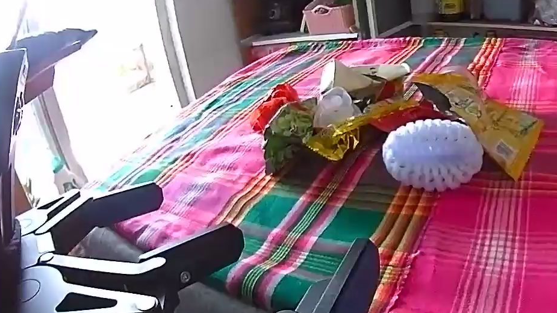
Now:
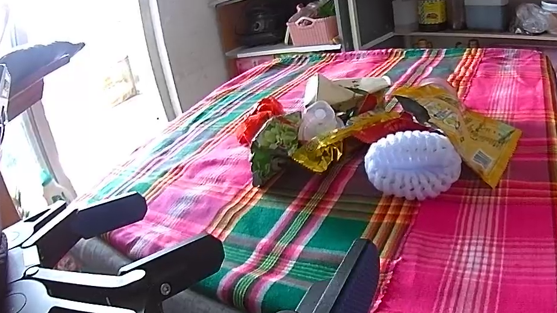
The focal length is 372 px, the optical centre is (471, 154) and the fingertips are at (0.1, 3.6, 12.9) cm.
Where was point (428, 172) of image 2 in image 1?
[448, 162]
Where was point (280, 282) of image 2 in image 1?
[291, 274]
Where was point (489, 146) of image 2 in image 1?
[511, 137]
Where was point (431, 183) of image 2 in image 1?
[451, 174]
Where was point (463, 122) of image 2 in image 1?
[485, 111]
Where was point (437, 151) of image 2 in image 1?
[458, 141]
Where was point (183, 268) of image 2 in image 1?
[205, 255]
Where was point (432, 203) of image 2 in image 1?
[451, 195]
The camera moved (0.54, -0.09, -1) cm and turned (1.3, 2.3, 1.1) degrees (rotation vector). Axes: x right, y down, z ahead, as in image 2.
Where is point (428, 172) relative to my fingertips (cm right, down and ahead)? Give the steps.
In image 1: (448, 162)
Lens distortion: small
Without the rotation = (448, 162) rotated by (-1.3, -2.3, -1.1) degrees = (433, 171)
Parallax in x = 433 - 428 = 5 px, too small to triangulate
Estimated depth ≈ 26.2 cm
Right of the camera = (x - centre x) * depth / focal length = (428 - 471) * 26.2 / 372 = -3.0 cm
Down from the camera = (y - centre y) * depth / focal length = (172 - 154) * 26.2 / 372 = 1.3 cm
From the fingertips = (right, down, depth) - fingertips = (-3.0, 1.3, 26.2) - (0.1, 3.6, 12.9) = (-3.1, -2.3, 13.3) cm
Between the fingers? no
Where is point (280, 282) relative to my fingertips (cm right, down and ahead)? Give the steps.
In image 1: (291, 274)
Lens distortion: too large to triangulate
Estimated depth ≈ 19.5 cm
Right of the camera ≈ -11.6 cm
Down from the camera ≈ 7.8 cm
From the fingertips = (right, down, depth) - fingertips = (-11.6, 7.8, 19.5) - (0.1, 3.6, 12.9) = (-11.7, 4.2, 6.6) cm
Between the fingers? no
